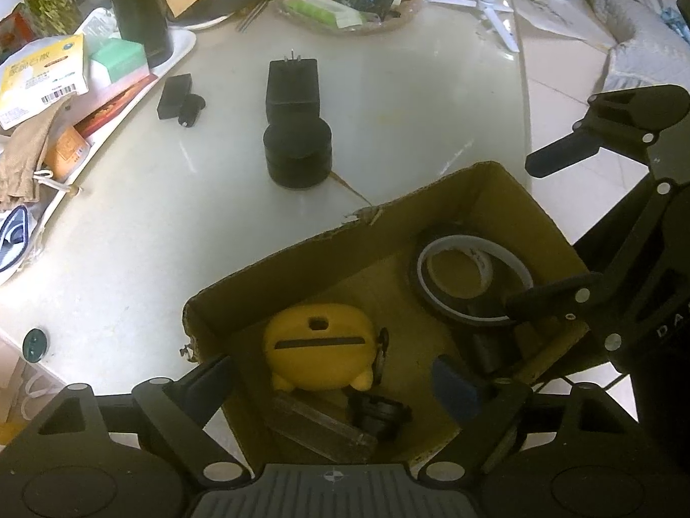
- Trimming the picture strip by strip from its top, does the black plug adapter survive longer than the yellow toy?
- No.
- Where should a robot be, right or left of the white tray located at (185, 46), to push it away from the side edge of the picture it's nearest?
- Left.
